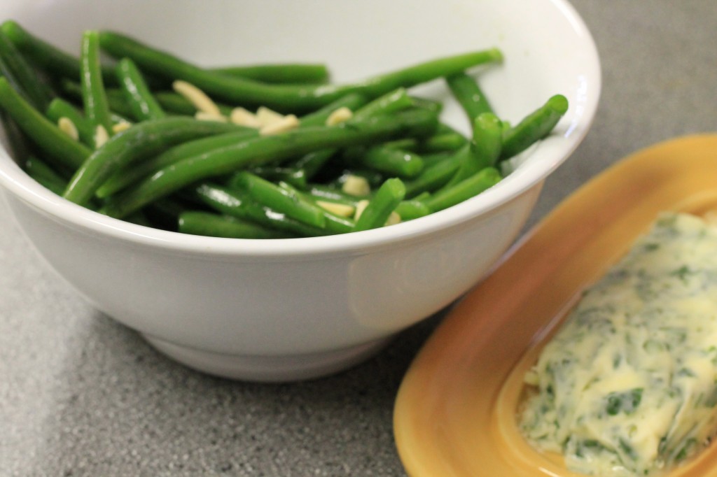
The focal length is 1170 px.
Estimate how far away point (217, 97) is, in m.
0.352
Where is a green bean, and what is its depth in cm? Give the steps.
Pixel: (284, 91)
Opposite edges: (103, 49), (499, 60)
Apparent span = sqrt((499 - 103)^2 + (60 - 49)^2) = 396 px
Actual span: about 11.9 cm
Depth = focal length * actual span / apparent span = 1170 * 11.9 / 396 = 35.2 cm
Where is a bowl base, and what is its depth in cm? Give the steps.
Pixel: (269, 361)
Opposite edges: (142, 336), (381, 349)
Apparent span = sqrt((381 - 142)^2 + (349 - 336)^2) = 239 px
Actual span: about 6.1 cm
Depth = focal length * actual span / apparent span = 1170 * 6.1 / 239 = 29.9 cm
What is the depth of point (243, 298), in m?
0.261
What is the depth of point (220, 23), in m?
0.364
